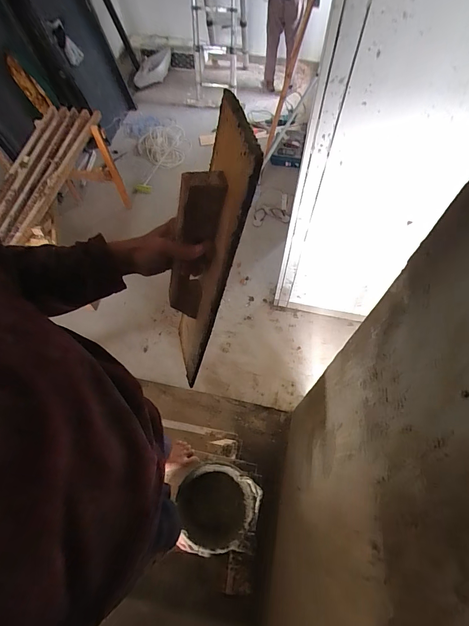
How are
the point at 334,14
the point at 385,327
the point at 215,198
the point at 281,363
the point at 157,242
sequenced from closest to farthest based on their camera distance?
1. the point at 215,198
2. the point at 157,242
3. the point at 385,327
4. the point at 334,14
5. the point at 281,363

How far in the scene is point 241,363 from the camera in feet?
7.828

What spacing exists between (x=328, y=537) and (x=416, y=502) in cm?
58.7

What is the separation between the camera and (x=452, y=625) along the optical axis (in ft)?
1.296

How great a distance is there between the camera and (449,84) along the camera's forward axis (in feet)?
3.668

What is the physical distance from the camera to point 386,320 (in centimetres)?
79.3

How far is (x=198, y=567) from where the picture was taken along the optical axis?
1.880 meters

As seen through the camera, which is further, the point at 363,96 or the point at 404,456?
the point at 363,96

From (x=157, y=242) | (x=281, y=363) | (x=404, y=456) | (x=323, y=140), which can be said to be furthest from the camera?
(x=281, y=363)

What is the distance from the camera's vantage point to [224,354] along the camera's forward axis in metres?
2.432

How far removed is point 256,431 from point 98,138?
91.01 inches

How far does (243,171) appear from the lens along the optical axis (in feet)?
1.155

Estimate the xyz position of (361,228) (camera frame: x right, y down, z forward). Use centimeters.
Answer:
(67.4, -45.0, 175.3)

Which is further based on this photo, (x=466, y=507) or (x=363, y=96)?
(x=363, y=96)

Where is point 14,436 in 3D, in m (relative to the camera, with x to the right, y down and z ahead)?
(-0.138, 0.078, 0.208)

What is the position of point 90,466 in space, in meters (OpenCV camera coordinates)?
(-0.125, 0.133, 0.287)

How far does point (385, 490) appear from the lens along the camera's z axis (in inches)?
24.72

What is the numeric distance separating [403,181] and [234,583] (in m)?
2.231

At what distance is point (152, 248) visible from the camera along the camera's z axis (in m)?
0.442

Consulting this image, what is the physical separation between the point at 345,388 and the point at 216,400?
1362 millimetres

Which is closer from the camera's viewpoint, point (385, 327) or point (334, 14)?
point (385, 327)

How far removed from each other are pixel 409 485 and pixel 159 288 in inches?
86.79

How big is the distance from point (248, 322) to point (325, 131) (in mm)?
1494
